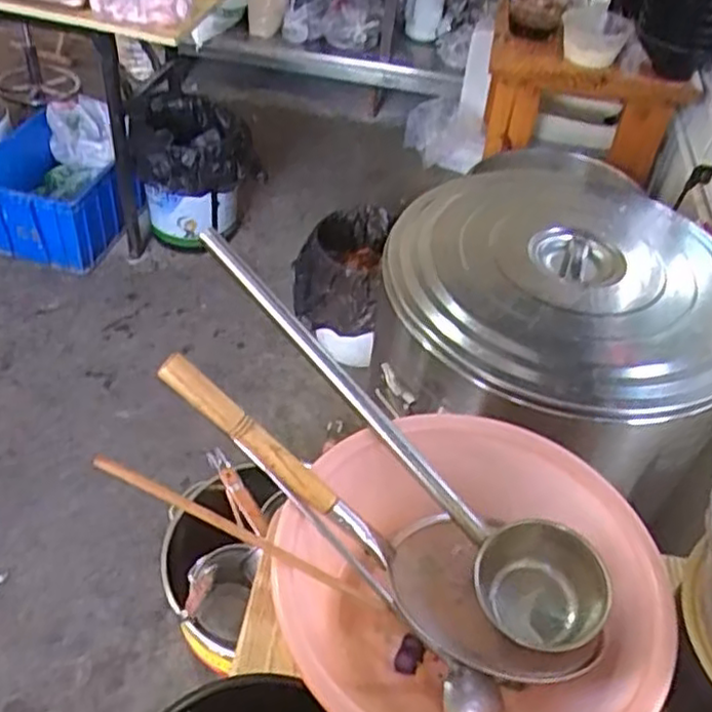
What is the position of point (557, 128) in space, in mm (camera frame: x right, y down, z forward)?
(609, -686, 2210)

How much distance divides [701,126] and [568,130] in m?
0.40

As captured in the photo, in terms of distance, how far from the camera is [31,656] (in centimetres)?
144.7

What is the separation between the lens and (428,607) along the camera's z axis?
771 millimetres

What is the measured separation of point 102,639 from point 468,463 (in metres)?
1.03

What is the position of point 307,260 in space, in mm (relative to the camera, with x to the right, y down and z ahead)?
(-140, -275, 2101)

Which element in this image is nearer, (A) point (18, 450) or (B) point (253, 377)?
(A) point (18, 450)

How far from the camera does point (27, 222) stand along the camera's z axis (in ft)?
7.11

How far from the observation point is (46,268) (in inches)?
88.37

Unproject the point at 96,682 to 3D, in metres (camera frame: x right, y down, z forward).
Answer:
(-0.504, 0.636, 1.424)

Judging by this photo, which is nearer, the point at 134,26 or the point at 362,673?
the point at 362,673

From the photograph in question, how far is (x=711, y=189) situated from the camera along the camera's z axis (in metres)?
1.62

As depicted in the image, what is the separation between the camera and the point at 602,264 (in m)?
1.04

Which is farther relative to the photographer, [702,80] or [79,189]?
[79,189]

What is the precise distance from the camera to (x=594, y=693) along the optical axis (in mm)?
656

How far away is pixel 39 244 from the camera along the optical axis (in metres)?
2.29

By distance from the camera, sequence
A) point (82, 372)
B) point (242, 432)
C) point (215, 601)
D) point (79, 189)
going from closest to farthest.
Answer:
1. point (242, 432)
2. point (215, 601)
3. point (82, 372)
4. point (79, 189)

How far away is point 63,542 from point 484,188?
1.17 metres

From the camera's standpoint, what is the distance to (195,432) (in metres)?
1.84

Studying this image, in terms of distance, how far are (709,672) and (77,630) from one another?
1261 millimetres

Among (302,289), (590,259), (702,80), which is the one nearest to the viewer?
(590,259)

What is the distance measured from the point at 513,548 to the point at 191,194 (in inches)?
69.21

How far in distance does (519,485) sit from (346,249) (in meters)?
1.47
